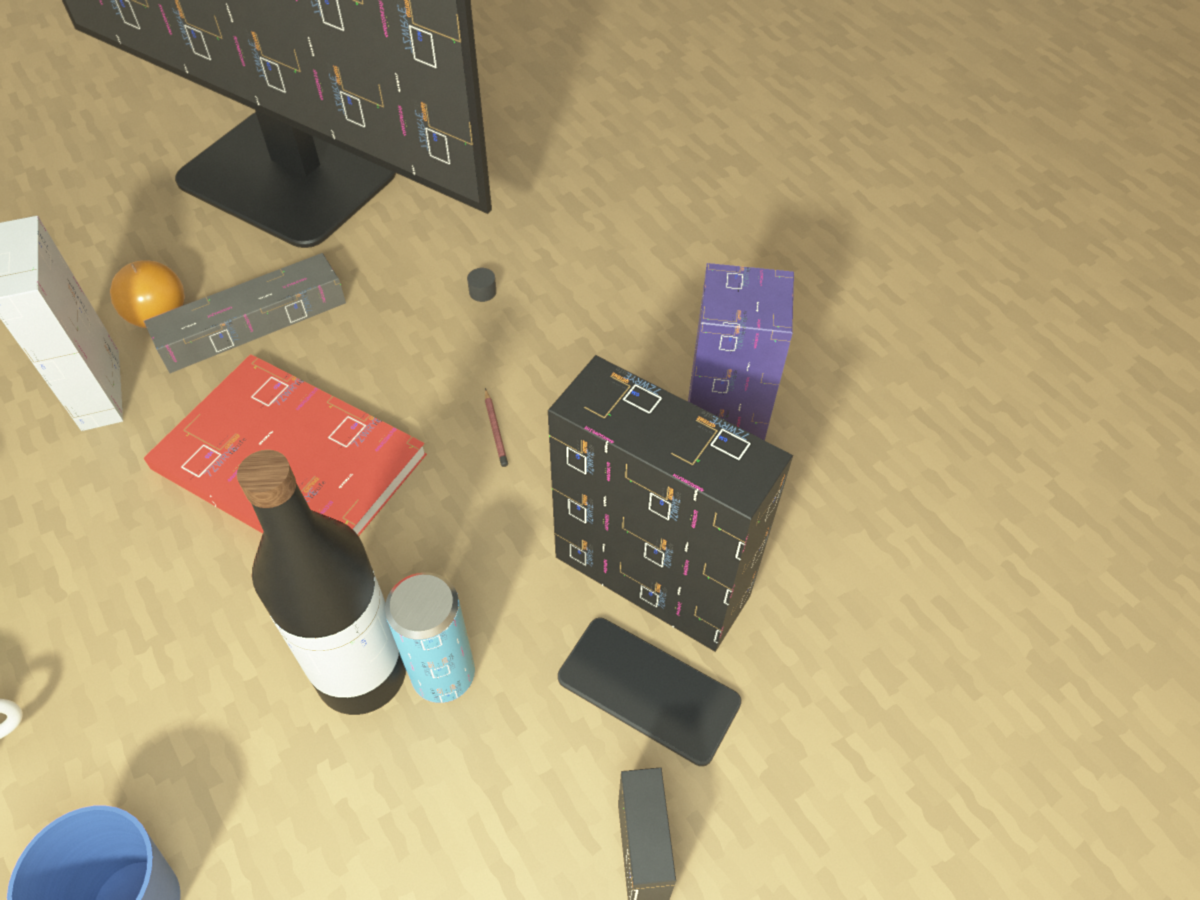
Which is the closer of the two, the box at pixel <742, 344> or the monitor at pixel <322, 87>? Closer: the box
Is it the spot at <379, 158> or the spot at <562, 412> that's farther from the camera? The spot at <379, 158> is deeper.
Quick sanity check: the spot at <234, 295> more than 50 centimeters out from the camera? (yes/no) yes
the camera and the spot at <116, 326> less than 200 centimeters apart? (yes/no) yes
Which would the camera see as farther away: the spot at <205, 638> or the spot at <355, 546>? That would be the spot at <205, 638>.
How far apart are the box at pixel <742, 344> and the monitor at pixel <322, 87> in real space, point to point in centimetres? Roughly 53.2 centimeters in a straight line.
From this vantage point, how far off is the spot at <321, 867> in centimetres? It's about 73.1 centimeters away.
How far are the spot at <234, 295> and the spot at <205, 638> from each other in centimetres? Just about 36.5 centimeters.
